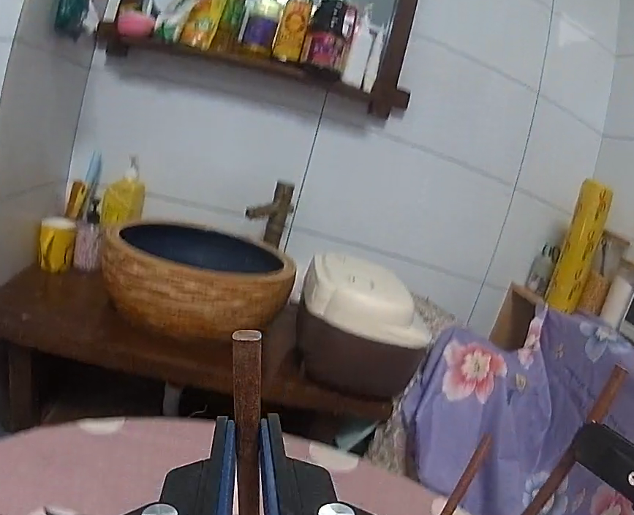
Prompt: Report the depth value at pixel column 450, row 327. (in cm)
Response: 91.3 cm.

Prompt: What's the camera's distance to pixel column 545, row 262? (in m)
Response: 1.216 m.

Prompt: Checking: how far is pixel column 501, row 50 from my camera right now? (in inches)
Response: 43.6 in.

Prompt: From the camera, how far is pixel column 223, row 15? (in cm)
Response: 90.8 cm.

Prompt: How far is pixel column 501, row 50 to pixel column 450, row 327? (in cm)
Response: 80.1 cm.

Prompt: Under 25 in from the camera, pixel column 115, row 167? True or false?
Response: False.

